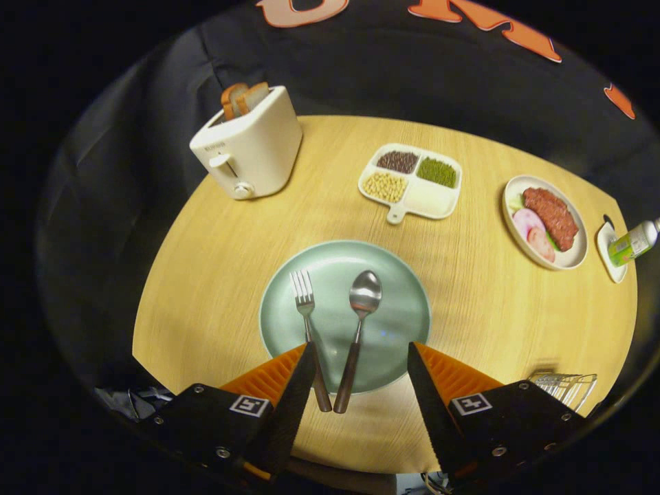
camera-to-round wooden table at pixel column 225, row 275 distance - 33.9 centimeters
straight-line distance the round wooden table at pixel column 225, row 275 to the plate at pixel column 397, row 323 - 27.4 centimeters
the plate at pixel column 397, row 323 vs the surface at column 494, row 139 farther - the surface at column 494, row 139
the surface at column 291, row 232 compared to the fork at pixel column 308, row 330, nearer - the fork at pixel column 308, row 330
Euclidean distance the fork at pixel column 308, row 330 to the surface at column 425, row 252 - 20.3 centimeters
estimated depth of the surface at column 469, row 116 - 39.7 centimeters
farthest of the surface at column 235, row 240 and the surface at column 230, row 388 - the surface at column 235, row 240
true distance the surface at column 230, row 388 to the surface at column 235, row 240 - 31.7 centimeters
